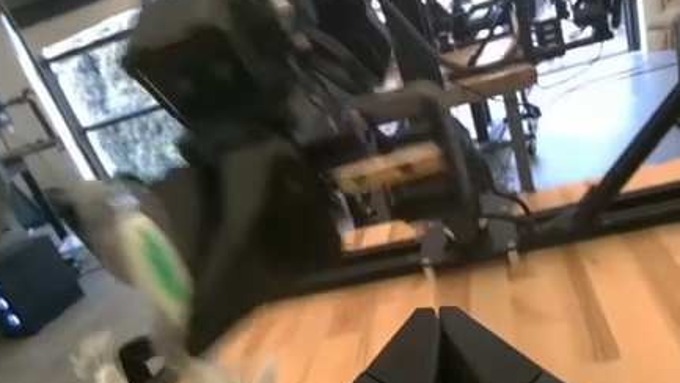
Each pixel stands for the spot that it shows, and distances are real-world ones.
What's the spatial distance between the spot at pixel (68,85) and the spot at pixel (324,10)?
Answer:
approximately 5.43 m
What's the spatial distance between the spot at pixel (429,295) and the spot at pixel (57,371)?
Answer:
approximately 2.77 m
What's the spatial distance between the spot at pixel (552,51) and the spot at pixel (552,8)?
Answer:
approximately 0.19 m
Looking at this photo, what's the depth of the spot at pixel (68,85)?
Answer:
approximately 5.06 m
Depth check: which is nearer the camera, the spot at pixel (552,51) or the spot at pixel (57,371)?
Answer:
the spot at pixel (552,51)
